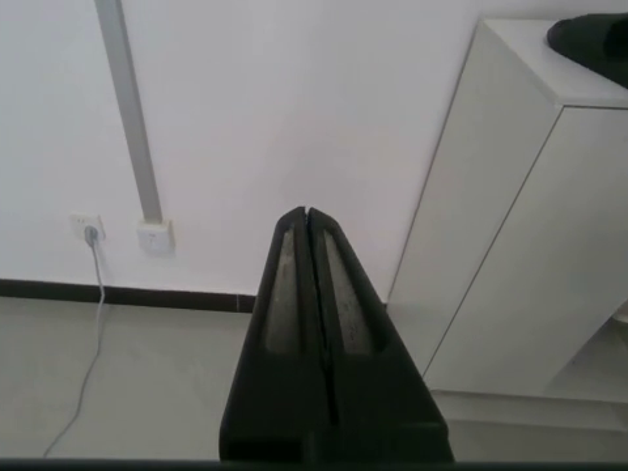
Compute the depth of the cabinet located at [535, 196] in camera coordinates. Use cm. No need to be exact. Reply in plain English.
Around 60 cm.
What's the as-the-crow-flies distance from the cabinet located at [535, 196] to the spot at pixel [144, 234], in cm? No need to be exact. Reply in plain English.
Approximately 78 cm.
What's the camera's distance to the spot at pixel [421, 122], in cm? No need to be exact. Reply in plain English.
86 cm or so.
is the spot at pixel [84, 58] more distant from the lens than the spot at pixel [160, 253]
no
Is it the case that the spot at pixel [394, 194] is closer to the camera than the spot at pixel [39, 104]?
no
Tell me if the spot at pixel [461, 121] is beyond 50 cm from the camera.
yes
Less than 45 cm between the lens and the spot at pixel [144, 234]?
no
